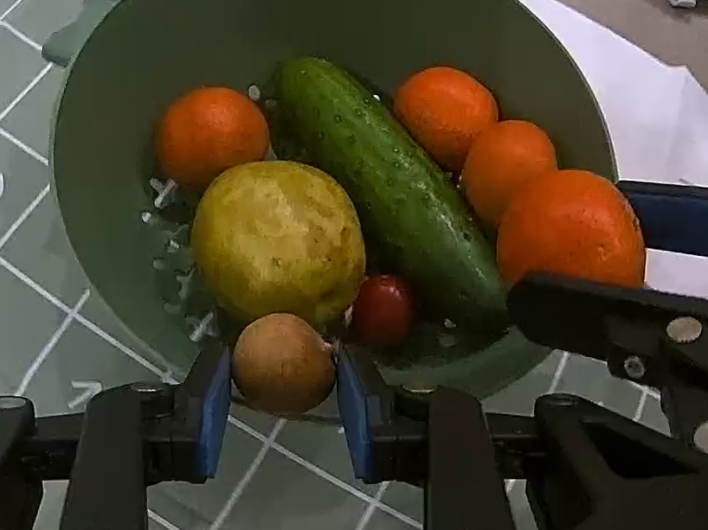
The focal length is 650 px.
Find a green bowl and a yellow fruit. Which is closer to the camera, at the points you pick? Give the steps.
Green bowl: at (381, 7), depth ~ 27.3 cm
Yellow fruit: at (275, 233), depth ~ 21.1 cm
Compare the depths: 21.1 < 27.3
Closer: yellow fruit
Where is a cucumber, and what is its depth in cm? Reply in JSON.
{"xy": [424, 233], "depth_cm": 23.2}
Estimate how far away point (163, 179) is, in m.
0.277
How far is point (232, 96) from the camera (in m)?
0.257
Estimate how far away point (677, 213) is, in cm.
14.8
